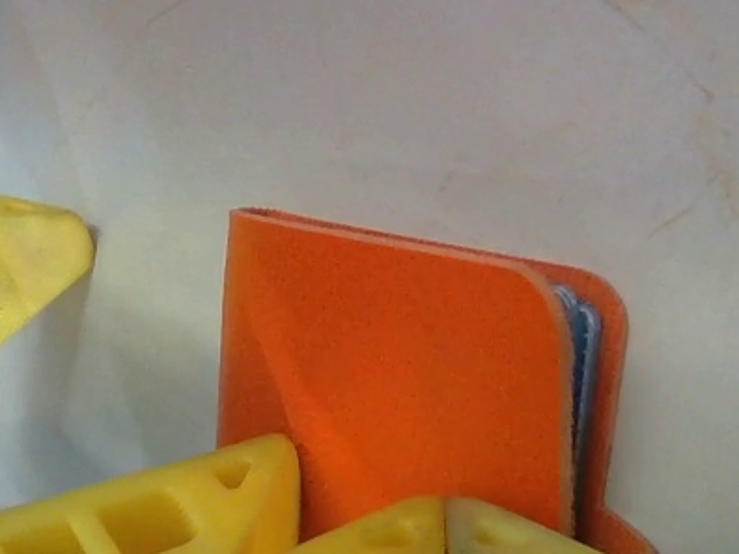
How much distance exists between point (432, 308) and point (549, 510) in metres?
0.030

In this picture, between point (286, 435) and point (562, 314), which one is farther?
point (286, 435)

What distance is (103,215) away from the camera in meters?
0.183

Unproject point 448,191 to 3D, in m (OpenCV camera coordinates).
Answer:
(0.012, -0.013, 0.108)

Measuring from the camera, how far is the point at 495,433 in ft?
0.309

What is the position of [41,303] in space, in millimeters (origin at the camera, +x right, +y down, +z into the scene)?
(-79, 6, 185)

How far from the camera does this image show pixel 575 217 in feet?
0.307

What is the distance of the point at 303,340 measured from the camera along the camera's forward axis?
0.117 meters

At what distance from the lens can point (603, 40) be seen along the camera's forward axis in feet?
0.295

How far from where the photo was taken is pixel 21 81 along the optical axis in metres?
0.214

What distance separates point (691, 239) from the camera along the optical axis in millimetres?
83

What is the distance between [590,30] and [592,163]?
0.017 meters

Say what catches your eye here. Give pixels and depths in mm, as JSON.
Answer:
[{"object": "card holder", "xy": [405, 388], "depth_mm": 104}]

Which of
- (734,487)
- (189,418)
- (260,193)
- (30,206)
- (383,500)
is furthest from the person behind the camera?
(30,206)

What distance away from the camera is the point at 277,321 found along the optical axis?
0.121 meters

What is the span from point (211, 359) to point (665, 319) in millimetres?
96

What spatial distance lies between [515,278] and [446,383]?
1.8cm

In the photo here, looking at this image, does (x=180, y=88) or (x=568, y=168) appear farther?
(x=180, y=88)
